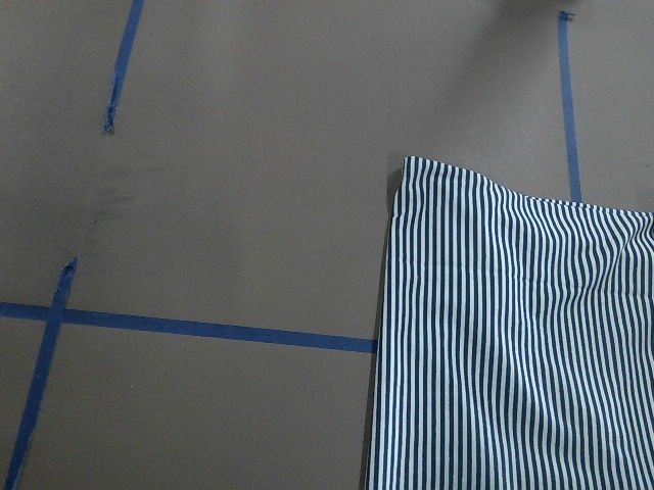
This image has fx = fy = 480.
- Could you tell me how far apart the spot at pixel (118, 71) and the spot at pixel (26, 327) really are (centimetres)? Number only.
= 21.4
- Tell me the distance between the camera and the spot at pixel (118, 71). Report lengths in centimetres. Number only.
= 39.3
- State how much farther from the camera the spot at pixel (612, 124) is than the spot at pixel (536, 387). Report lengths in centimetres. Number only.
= 8.7
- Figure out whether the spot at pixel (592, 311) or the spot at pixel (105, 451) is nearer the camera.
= spot at pixel (105, 451)
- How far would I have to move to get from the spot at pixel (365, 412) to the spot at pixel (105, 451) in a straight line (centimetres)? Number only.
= 17.5
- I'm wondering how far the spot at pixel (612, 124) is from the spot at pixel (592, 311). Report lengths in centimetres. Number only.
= 18.4
